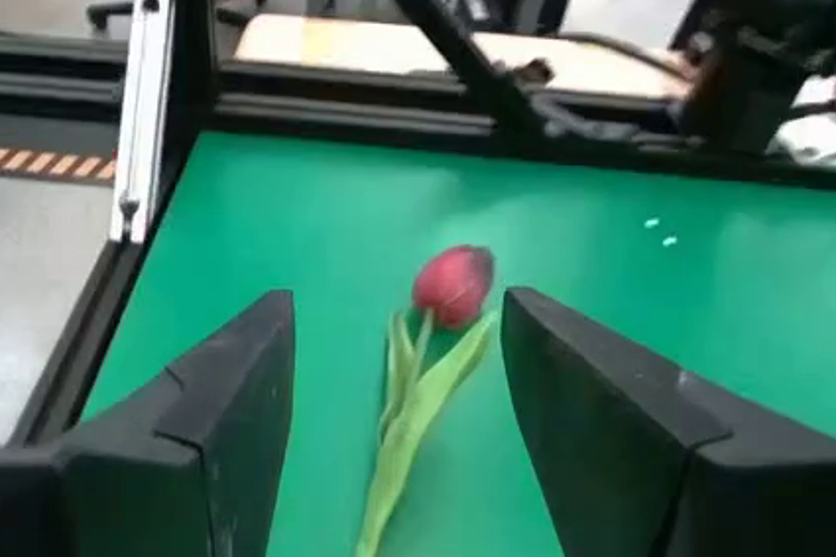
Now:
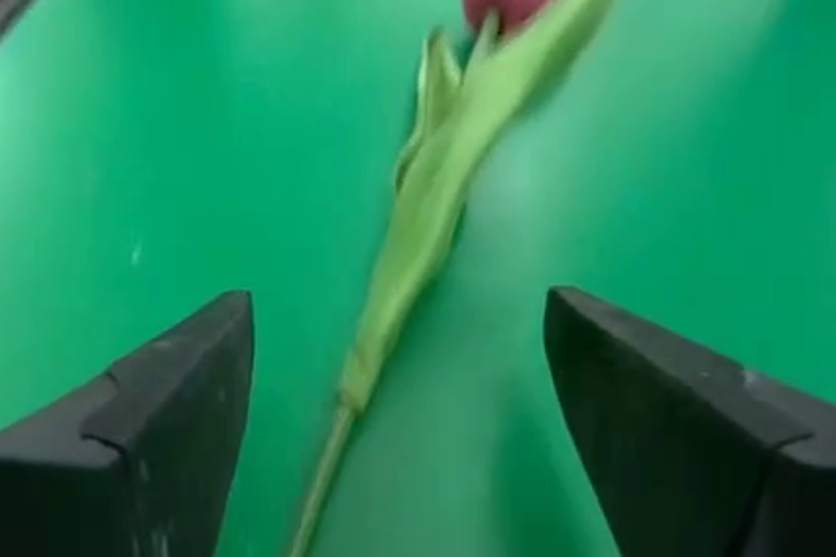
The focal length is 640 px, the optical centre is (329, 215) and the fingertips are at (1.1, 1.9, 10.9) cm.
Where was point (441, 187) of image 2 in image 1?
[406, 447]
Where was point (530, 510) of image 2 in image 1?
out of view
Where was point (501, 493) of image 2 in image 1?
out of view
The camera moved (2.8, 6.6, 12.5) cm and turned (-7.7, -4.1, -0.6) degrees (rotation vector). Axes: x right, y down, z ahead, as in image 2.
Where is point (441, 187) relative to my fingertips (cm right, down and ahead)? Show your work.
Same point in image 1: (406, 447)
Lens distortion: small
Without the rotation = (406, 447) rotated by (7.7, 4.1, 0.6) degrees = (447, 357)
Shift in y = 357 − 187 = 170 px
Pixels from centre = 357 − 215 = 142 px
Depth = (focal length × move down − pixels from centre × move ahead) ÷ shift = (640 × 6.6 − 142 × 12.5) ÷ 170 = (4224 − 1775) ÷ 170 = 2449 ÷ 170 = 14.4 cm
Right of the camera = (x − centre x) × depth ÷ focal length = (441 − 329) × 14.4 ÷ 640 = 2.5 cm
Down from the camera = (y − centre y) × depth ÷ focal length = (187 − 215) × 14.4 ÷ 640 = -0.6 cm
From the fingertips = (right, down, depth) − fingertips = (2.5, -0.6, 14.4) − (1.1, 1.9, 10.9) = (1.4, -2.5, 3.5) cm
Between the fingers? no
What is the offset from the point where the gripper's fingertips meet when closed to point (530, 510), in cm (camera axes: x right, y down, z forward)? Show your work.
Same point in image 1: out of view, so can't triangulate
Estimated depth ≈ 10.7 cm
Right of the camera = (x − centre x) × depth ÷ focal length = (530 − 329) × 10.7 ÷ 640 = 3.4 cm
Down from the camera = (y − centre y) × depth ÷ focal length = (510 − 215) × 10.7 ÷ 640 = 4.9 cm
From the fingertips = (right, down, depth) − fingertips = (3.4, 4.9, 10.7) − (1.1, 1.9, 10.9) = (2.3, 3.0, -0.2) cm
Between the fingers? no
